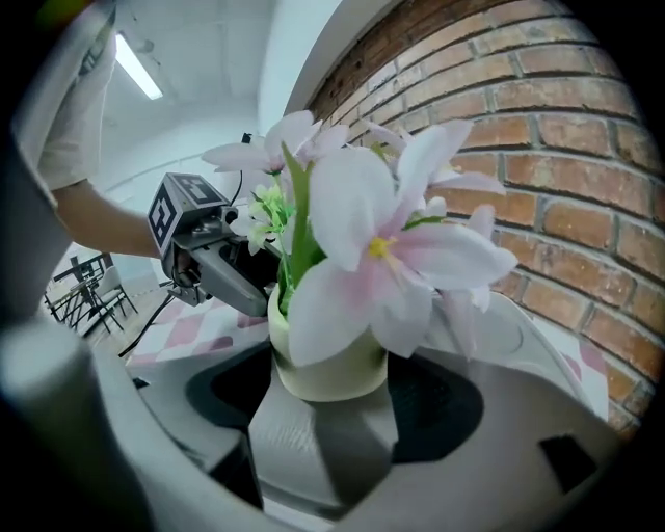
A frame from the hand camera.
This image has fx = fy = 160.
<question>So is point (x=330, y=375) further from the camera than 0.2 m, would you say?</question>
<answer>No</answer>
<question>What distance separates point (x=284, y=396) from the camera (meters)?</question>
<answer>It's roughly 0.111 m from the lens.</answer>
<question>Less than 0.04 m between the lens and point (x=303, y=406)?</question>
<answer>No</answer>
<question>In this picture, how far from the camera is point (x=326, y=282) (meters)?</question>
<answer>The depth is 0.053 m.</answer>
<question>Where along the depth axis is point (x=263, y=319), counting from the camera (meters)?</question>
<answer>Estimated at 0.222 m.</answer>
